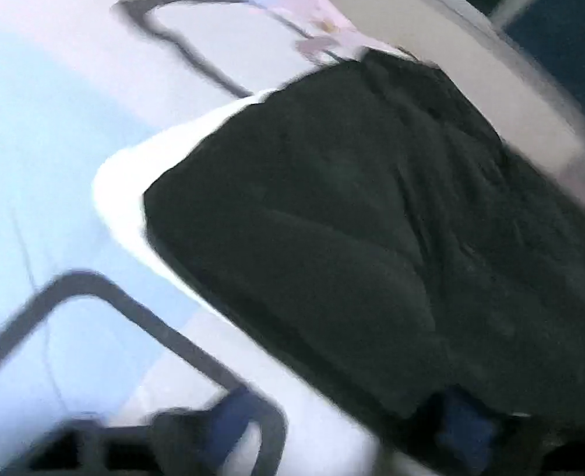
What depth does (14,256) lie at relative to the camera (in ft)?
0.439

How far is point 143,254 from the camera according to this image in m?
0.172

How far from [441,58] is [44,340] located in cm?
189.4

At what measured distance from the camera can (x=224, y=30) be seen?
381 mm

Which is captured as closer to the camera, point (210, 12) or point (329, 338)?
point (329, 338)

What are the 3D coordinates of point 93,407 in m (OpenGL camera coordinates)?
(-0.068, -0.053, -0.125)

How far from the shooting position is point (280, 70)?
38.4cm

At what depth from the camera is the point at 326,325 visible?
0.152 m

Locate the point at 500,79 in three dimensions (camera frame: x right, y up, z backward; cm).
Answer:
(88.4, 72.3, -166.7)

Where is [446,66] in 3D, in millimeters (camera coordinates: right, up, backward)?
(635, 759, -1695)

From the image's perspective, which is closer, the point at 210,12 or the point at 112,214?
the point at 112,214

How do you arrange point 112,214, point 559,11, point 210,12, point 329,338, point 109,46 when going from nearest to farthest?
point 329,338 < point 112,214 < point 109,46 < point 210,12 < point 559,11

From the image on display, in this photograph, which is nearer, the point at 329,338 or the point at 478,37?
the point at 329,338

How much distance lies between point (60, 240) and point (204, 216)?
5.8cm

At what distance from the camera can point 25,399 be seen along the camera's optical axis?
0.113 metres

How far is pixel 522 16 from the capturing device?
4.982ft

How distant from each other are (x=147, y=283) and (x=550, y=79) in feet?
6.617

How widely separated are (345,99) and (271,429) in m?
0.175

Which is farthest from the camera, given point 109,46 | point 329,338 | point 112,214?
point 109,46

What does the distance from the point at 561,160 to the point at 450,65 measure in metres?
0.698

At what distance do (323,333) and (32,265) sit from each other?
0.360 ft

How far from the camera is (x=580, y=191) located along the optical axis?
1.530 m

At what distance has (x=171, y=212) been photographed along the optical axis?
0.559 ft
